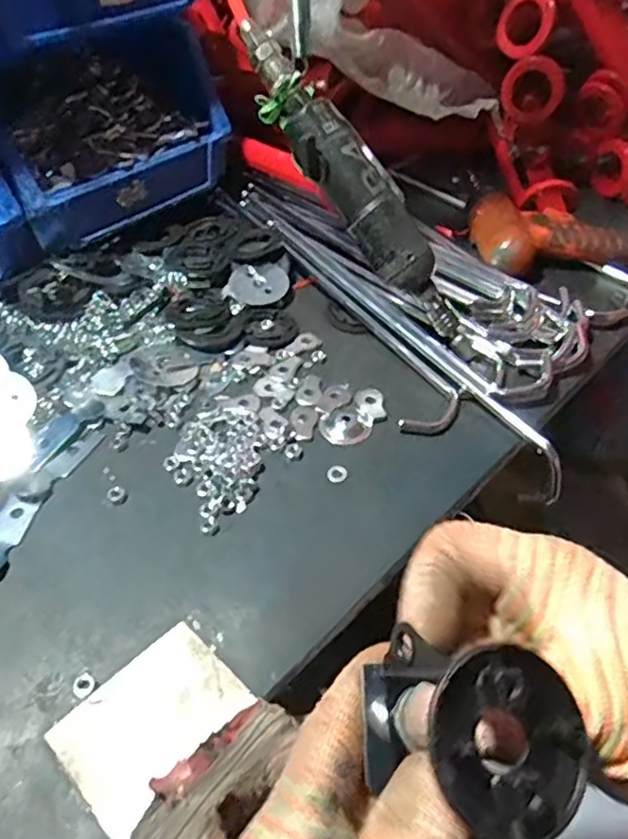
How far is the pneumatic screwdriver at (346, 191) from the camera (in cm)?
42.2
